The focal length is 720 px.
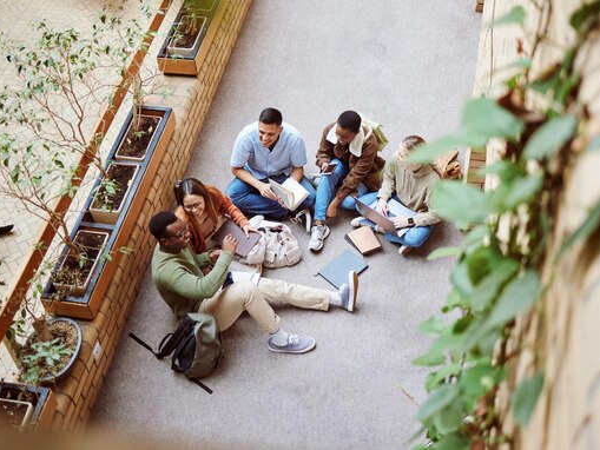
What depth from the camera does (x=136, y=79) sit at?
502 cm

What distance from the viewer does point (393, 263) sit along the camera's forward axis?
4953 mm

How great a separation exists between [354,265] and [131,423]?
68.7 inches

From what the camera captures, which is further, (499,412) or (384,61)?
(384,61)

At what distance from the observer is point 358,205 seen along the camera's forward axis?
5086 mm

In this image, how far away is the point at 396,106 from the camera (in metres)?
5.77

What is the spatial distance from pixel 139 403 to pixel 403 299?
5.87 feet

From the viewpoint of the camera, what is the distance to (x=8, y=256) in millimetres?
5375

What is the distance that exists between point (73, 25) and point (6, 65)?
2.35ft

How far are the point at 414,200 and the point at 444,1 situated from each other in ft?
8.35

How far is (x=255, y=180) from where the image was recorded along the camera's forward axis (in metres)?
5.16

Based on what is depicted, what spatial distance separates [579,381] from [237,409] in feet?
10.9

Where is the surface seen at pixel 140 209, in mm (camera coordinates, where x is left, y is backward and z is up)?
(1076, -4945, 108)

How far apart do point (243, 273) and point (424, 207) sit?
1335 millimetres

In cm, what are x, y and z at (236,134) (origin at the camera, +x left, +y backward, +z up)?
(50, -577, 72)

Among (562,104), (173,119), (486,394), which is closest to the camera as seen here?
(562,104)

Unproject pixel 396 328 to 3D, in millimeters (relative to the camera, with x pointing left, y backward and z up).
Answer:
(-618, -4609, -659)

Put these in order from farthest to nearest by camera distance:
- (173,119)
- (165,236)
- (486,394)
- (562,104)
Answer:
(173,119), (165,236), (486,394), (562,104)

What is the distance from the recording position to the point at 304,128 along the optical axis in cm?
571

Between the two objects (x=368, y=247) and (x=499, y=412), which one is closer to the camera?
(x=499, y=412)

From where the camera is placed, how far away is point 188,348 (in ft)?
14.5

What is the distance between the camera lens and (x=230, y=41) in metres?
6.35

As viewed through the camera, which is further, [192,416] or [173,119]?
[173,119]
